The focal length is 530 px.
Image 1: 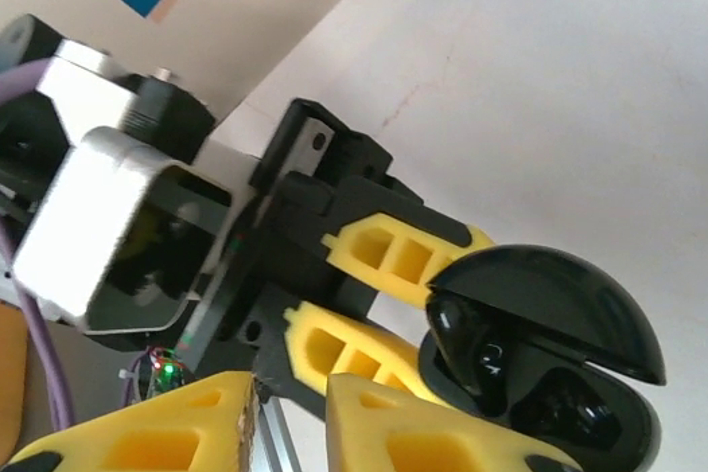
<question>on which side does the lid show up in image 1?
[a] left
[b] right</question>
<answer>b</answer>
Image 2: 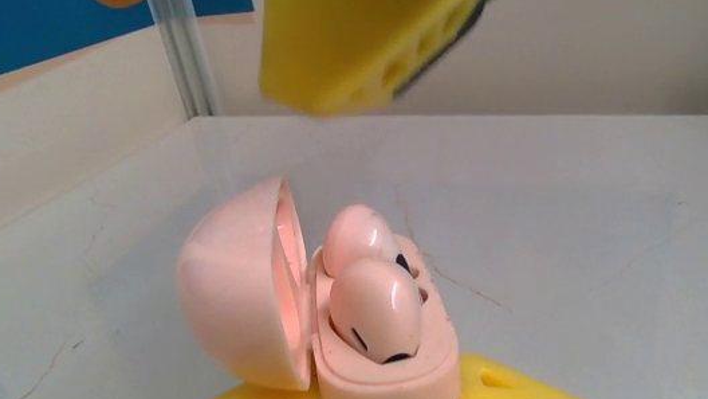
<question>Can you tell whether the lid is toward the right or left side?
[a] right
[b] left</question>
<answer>b</answer>
